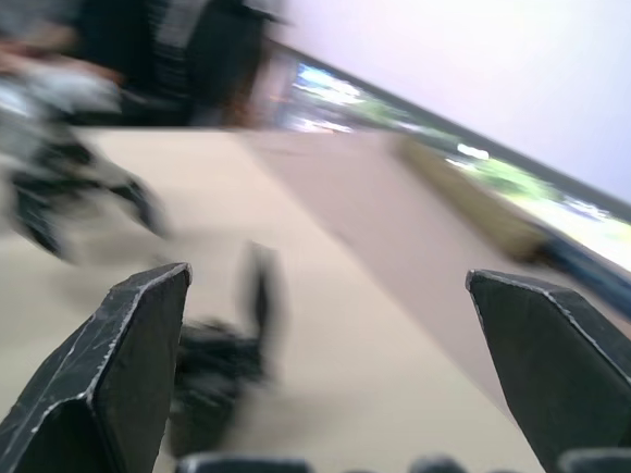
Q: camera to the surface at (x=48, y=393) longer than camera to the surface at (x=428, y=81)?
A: No.
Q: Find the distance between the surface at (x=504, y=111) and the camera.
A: Depth: 781 millimetres.
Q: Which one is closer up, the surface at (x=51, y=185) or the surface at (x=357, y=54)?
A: Looks like the surface at (x=51, y=185).
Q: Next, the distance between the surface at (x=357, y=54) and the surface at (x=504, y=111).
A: My estimate is 432 millimetres.
